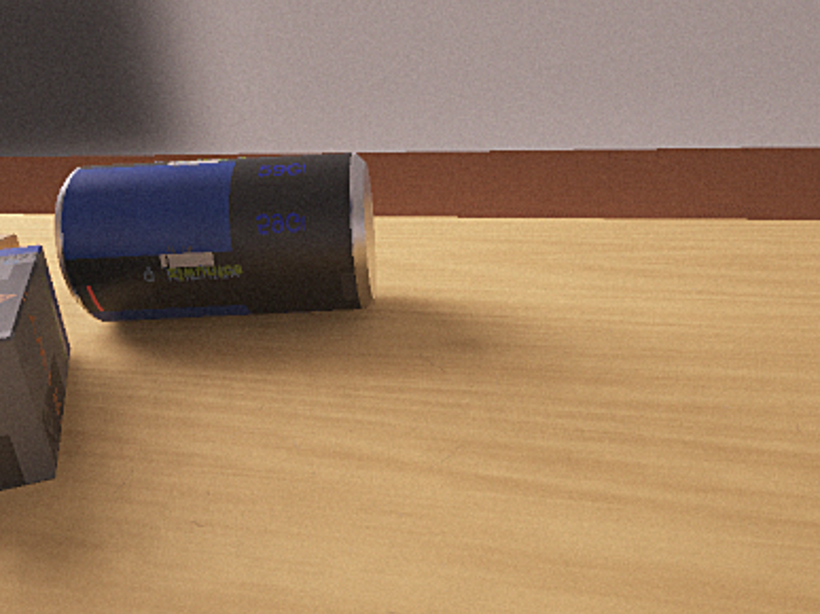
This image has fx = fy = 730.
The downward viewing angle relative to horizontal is 20°.
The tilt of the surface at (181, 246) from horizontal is 80°.
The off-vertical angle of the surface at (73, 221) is 31°.
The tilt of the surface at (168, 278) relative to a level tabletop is 78°.
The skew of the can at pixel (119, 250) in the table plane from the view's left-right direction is 0°.
